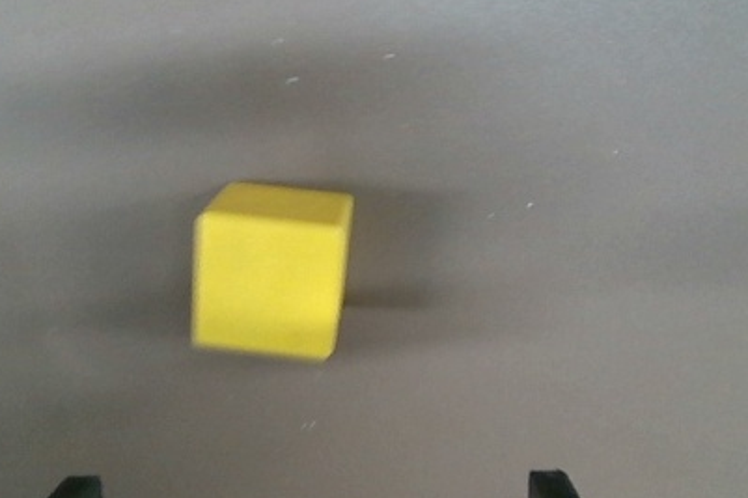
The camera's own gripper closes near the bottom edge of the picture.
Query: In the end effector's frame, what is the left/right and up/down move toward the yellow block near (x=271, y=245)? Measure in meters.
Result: Left 0.022 m, up 0.041 m.
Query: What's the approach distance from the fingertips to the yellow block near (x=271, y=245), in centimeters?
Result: 10.1 cm.
